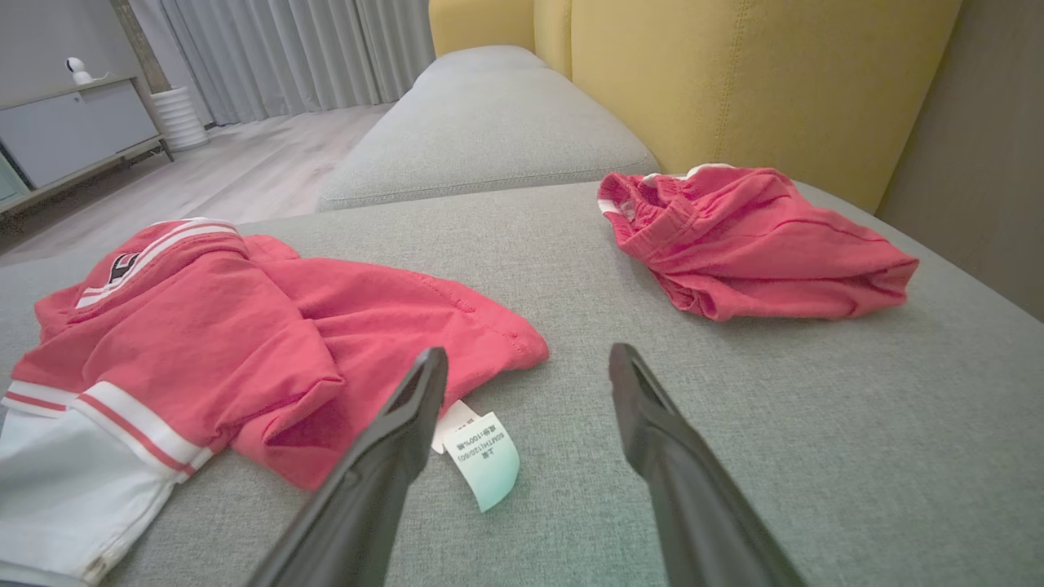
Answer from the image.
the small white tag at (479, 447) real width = 0.9 in
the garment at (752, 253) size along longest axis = 5.9 in
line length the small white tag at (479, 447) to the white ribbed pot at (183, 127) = 141.1 in
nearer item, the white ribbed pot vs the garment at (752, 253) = The garment
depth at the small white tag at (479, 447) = 6.4 in
